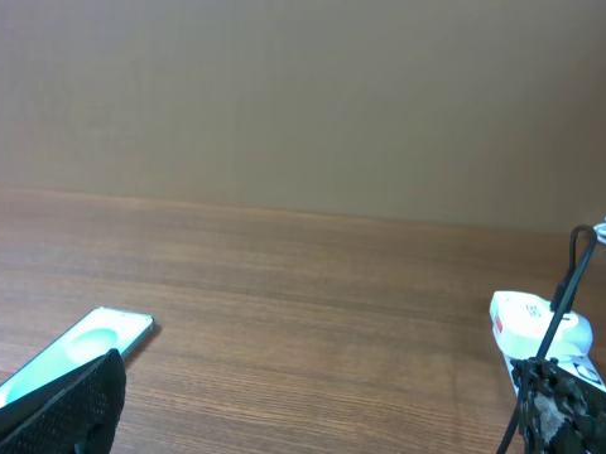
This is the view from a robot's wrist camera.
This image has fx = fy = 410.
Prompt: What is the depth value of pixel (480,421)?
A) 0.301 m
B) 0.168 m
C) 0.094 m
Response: A

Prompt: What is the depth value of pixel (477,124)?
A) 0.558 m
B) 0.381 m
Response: A

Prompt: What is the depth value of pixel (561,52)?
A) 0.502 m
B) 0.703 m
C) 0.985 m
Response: A

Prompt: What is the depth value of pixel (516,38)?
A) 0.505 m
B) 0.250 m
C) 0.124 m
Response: A

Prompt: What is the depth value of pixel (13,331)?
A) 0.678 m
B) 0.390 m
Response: B

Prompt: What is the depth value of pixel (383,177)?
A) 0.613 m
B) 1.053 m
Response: A

